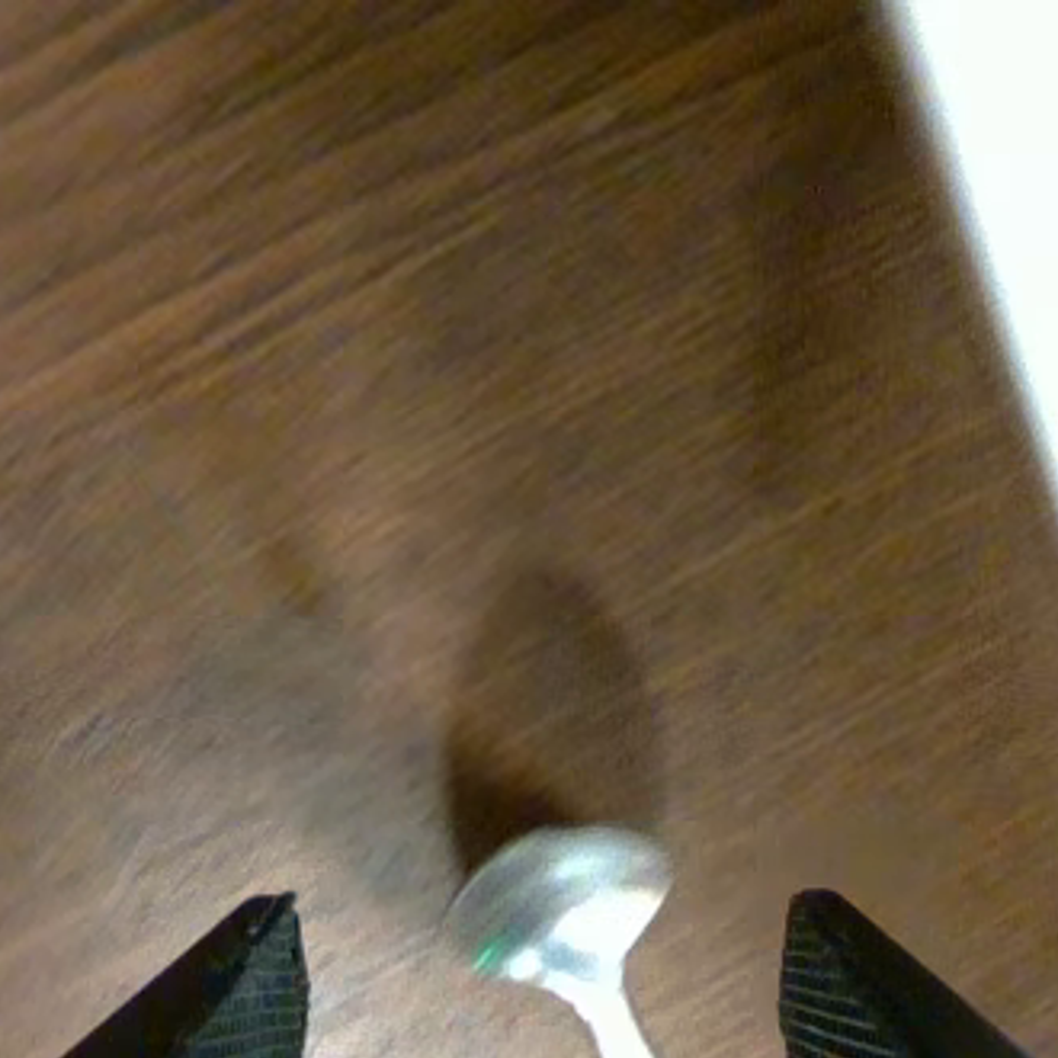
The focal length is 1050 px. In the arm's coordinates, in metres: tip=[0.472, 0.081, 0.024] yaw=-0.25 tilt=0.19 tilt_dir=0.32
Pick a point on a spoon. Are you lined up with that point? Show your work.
Spoon: pixel (553, 912)
Spot straight below the gripper: (501, 767)
Offset right in the image ≈ 0.006 m
Offset up in the image ≈ -0.020 m
Image right, in the arm's axes = (cos(yaw), sin(yaw)) = (cos(-0.25), sin(-0.25)) = (0.969, -0.247)
Image up, in the arm's axes = (-sin(yaw), cos(yaw)) = (0.247, 0.969)
Move = offset right · image right + offset up · image up = 0.006 · (0.969, -0.247) + (-0.020) · (0.247, 0.969) = (0.001, -0.021) m
Target = tip + move = (0.472, 0.081) + (0.001, -0.021) = (0.473, 0.060) m
Distance to move = √(0.001² + (-0.021)²) = 0.021 m
Lined up (within 0.02 m)? 0.021 ≥ 0.02, so no
